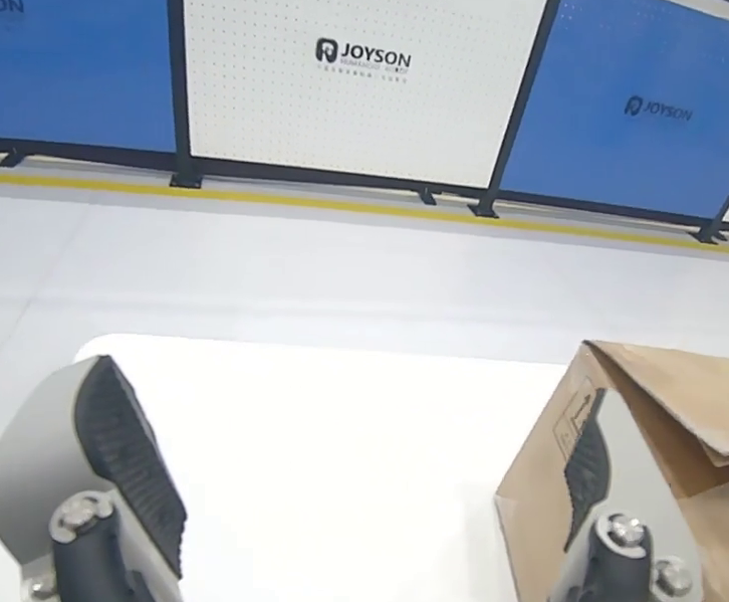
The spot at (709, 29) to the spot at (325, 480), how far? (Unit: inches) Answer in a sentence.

As the crow flies, the spot at (709, 29) to the spot at (325, 480) is 111.1 in.

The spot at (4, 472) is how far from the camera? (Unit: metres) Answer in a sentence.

The camera sees the spot at (4, 472) at a depth of 0.077 m.

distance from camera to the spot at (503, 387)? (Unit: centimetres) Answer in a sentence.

Relative to the camera, the spot at (503, 387) sits at a depth of 48.8 cm.

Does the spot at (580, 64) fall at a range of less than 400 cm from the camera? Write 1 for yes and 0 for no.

1

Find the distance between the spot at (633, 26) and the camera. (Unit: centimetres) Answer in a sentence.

The depth of the spot at (633, 26) is 221.2 cm.

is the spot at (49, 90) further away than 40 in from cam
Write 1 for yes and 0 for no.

1

